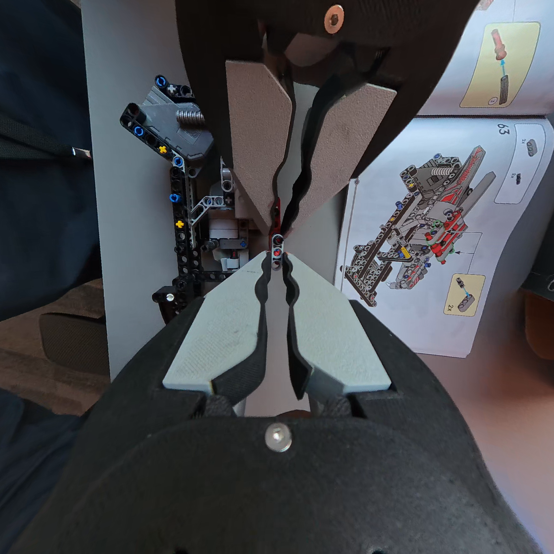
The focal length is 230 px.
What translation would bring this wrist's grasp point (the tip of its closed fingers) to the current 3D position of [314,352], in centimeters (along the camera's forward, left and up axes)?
(-8.0, -1.2, -3.8)

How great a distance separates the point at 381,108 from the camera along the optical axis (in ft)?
0.300

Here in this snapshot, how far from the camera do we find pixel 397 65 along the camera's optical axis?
0.080m

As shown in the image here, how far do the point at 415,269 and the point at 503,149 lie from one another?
0.097 metres

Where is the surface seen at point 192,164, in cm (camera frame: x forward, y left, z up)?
(15.9, 5.8, 7.7)

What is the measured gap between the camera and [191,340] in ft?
0.252

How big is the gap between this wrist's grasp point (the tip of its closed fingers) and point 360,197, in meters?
0.087

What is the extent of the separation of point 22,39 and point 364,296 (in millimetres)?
355

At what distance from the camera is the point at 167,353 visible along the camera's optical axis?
7.2 cm

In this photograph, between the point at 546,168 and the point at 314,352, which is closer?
the point at 314,352

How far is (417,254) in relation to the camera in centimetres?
19.5

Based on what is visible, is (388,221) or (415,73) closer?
(415,73)

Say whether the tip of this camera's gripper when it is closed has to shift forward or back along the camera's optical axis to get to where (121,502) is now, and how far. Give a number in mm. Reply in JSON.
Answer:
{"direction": "back", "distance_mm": 112}

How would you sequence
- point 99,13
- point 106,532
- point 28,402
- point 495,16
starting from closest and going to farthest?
point 106,532 < point 495,16 < point 99,13 < point 28,402

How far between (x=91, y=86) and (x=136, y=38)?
5.4 centimetres

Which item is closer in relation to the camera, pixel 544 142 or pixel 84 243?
pixel 544 142

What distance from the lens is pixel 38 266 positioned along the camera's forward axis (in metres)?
0.229

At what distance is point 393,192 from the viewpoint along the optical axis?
177 mm

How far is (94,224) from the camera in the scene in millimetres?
266

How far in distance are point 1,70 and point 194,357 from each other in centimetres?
28.6

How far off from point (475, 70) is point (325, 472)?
0.225 meters

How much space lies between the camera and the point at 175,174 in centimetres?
15.5

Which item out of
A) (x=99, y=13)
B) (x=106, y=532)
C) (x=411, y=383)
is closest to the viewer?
(x=106, y=532)

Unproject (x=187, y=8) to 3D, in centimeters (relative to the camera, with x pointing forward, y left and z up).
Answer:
(6.7, 2.6, 7.7)

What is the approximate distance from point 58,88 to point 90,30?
68 millimetres

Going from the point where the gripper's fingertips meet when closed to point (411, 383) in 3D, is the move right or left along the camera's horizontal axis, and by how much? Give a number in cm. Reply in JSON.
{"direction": "right", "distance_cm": 3.8}

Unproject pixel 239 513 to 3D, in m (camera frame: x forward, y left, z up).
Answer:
(0.040, 0.006, -0.040)
